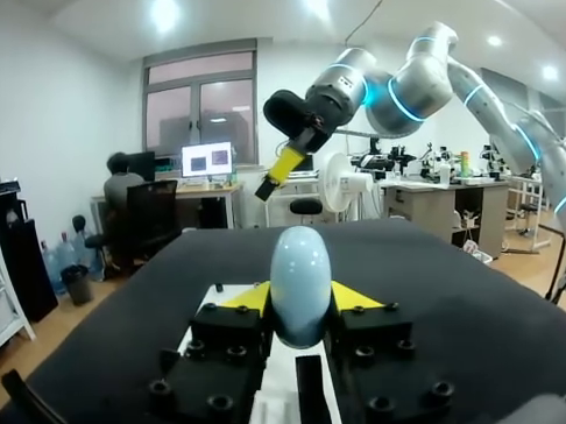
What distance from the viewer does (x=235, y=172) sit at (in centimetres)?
252.8

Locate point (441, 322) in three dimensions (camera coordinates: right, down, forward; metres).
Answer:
(0.189, 0.140, 0.231)

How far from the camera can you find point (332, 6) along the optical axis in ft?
5.575

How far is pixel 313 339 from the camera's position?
97 mm

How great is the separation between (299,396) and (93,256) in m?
2.297

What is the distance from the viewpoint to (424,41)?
37.1 centimetres

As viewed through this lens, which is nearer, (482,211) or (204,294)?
(204,294)

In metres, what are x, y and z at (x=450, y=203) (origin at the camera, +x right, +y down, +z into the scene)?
(1.107, -0.037, 1.358)

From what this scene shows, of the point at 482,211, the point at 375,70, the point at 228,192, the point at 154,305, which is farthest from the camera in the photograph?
the point at 228,192

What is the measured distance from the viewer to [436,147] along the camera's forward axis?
252.3 centimetres

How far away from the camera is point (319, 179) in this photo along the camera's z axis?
123.9cm

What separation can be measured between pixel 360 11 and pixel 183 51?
2173 millimetres

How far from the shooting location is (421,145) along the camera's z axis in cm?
253.1

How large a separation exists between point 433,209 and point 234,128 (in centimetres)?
232.4

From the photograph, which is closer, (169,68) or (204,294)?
(204,294)

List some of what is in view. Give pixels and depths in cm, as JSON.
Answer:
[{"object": "case", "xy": [301, 281], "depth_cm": 9.3}]

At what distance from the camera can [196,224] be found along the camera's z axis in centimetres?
227.5

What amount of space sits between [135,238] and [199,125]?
1.820 m
